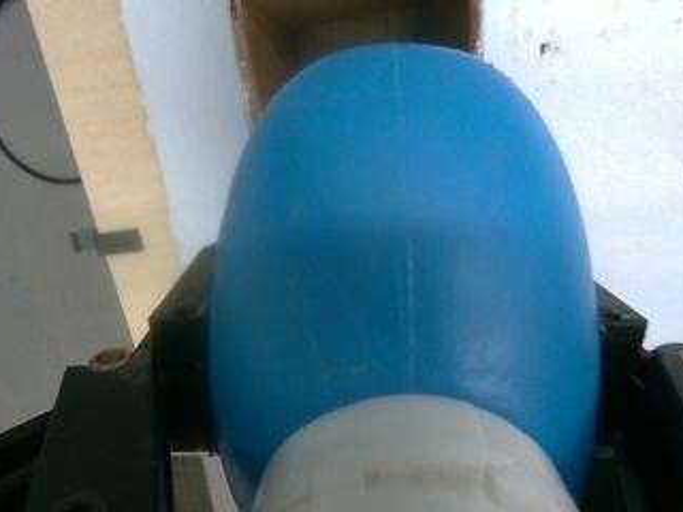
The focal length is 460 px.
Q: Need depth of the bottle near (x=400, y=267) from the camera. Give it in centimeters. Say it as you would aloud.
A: six centimetres
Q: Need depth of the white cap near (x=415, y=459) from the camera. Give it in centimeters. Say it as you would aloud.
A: five centimetres
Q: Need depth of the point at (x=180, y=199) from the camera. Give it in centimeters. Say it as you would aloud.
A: forty centimetres
